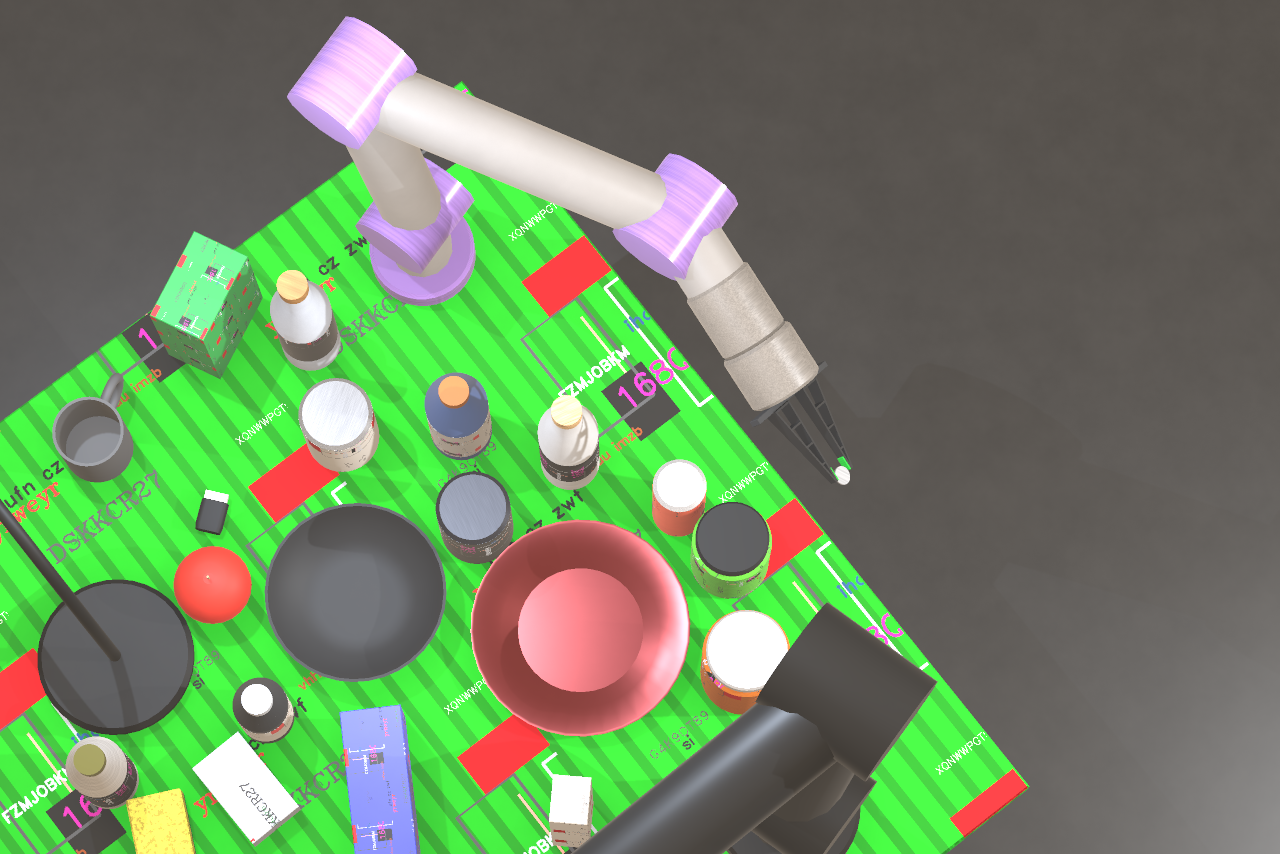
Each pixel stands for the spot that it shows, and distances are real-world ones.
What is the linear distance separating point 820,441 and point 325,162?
0.685m

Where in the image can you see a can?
(474,517)

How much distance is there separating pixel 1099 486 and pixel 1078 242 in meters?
0.299

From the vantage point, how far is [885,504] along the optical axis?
179.65 inches

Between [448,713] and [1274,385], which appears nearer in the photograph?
[448,713]

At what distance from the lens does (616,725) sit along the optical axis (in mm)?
3864

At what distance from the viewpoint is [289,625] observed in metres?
3.882

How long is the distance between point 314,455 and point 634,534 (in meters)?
0.333

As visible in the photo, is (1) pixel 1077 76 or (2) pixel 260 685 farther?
(1) pixel 1077 76

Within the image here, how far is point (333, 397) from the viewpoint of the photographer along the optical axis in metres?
3.844

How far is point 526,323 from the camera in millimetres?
3974

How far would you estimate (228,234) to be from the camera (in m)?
4.634

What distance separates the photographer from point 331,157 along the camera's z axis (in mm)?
4656

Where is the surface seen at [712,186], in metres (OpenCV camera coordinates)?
(0.067, -0.224, 3.594)

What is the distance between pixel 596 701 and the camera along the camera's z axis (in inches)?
152.74

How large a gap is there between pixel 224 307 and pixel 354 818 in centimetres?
52.0

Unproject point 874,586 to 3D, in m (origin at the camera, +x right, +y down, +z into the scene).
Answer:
(0.275, 0.187, 4.541)

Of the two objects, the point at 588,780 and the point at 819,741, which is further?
the point at 588,780
